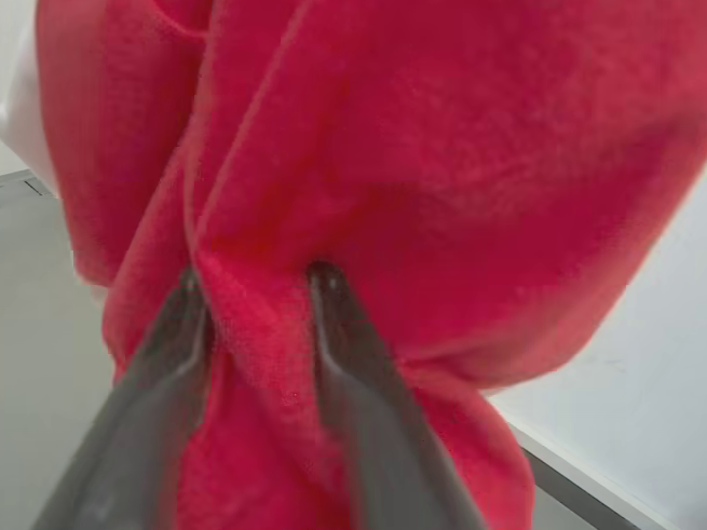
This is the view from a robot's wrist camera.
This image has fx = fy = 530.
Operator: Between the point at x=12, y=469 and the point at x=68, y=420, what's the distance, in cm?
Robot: 8.3 cm.
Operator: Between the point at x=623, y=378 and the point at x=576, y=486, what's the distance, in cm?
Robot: 15.8 cm.
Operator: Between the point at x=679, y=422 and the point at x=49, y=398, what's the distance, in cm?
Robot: 73.2 cm.
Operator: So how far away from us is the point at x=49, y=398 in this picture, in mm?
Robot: 619 mm.
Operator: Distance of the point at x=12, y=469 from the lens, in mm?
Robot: 539 mm.
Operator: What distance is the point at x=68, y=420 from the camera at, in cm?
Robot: 60.4 cm.
